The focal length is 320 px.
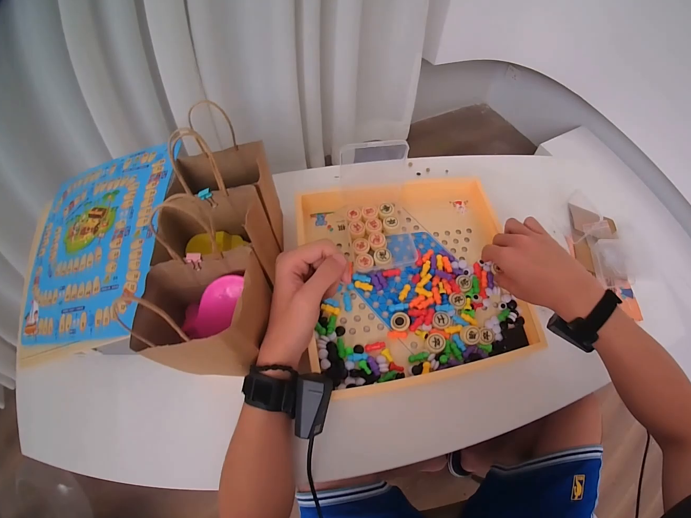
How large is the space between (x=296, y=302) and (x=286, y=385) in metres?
0.092

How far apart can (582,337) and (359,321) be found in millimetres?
274

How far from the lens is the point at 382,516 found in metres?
0.356

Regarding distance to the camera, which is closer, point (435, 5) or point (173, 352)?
point (173, 352)

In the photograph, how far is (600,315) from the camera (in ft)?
0.857

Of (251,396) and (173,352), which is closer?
(173,352)

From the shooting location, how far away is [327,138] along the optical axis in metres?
1.000

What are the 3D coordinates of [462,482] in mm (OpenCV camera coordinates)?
(323, 702, 781)

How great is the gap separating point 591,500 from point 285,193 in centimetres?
73.4

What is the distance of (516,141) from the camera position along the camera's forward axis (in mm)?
1540

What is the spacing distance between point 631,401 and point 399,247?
374 mm

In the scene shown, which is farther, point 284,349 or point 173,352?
point 284,349

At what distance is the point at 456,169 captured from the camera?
54.4cm

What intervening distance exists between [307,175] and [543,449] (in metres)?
0.629

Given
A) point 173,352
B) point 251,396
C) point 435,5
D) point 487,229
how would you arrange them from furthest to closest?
point 435,5
point 487,229
point 251,396
point 173,352

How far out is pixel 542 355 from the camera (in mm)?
345

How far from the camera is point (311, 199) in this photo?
0.505 metres

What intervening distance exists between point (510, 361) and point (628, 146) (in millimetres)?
1503

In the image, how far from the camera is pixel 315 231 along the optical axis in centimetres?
48.4

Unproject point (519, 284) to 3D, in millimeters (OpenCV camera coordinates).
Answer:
(202, 30, 339)

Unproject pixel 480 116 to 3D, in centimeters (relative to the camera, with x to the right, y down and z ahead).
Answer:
(76.1, -85.8, 166.2)

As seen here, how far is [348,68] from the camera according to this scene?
2.626 ft

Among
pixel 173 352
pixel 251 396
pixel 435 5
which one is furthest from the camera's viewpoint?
pixel 435 5
